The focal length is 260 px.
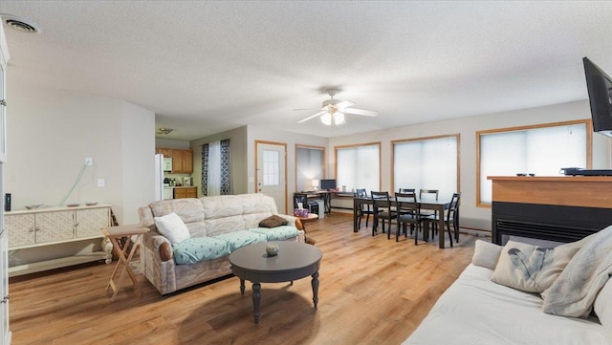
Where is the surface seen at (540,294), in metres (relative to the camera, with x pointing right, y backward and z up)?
(1.47, -1.64, -0.77)

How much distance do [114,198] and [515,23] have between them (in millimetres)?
5194

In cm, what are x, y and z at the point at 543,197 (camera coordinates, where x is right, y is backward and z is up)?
(206, -228, -22)

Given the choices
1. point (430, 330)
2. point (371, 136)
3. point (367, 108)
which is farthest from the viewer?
point (371, 136)

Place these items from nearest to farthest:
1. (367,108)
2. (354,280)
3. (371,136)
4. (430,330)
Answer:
(430,330) → (354,280) → (367,108) → (371,136)

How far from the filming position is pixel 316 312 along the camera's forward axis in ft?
7.78

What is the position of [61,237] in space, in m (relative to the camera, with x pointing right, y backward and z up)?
(-3.13, -3.36, -0.83)

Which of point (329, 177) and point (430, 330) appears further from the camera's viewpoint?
point (329, 177)

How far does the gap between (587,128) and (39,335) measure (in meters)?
7.27

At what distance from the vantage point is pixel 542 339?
4.01ft

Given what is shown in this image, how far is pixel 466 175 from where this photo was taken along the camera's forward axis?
548 cm

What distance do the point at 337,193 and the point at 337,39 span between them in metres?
5.93

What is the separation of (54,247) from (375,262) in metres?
4.41

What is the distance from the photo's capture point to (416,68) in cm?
289

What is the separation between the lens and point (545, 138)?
183 inches

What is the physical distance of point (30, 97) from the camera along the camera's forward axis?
344 cm

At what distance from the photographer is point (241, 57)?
8.64 feet

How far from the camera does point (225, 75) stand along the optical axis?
3100mm

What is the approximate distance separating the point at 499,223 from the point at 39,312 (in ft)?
14.4

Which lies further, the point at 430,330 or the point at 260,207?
the point at 260,207

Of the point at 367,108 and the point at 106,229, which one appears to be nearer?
the point at 106,229

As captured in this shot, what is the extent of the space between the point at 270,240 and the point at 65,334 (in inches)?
81.0

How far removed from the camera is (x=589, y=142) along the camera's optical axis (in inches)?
166
